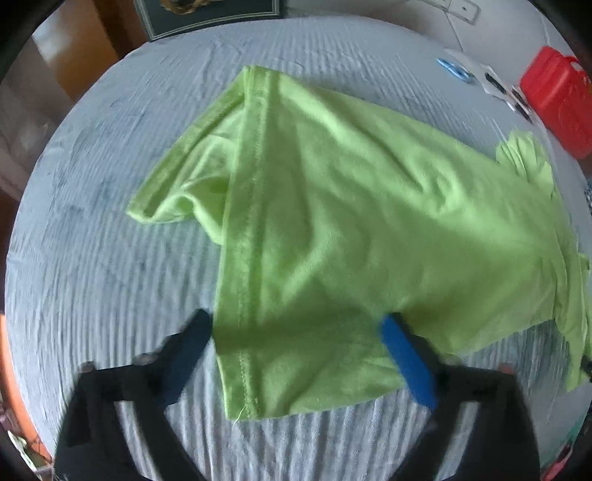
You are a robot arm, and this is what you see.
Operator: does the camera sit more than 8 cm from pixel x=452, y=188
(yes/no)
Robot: Yes.
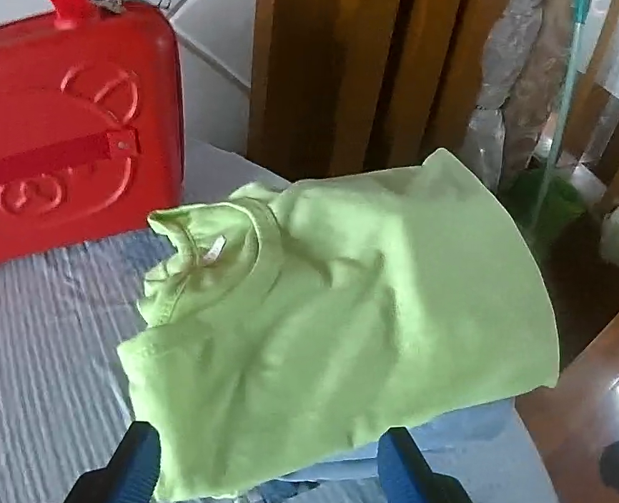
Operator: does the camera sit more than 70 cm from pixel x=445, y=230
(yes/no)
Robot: No.
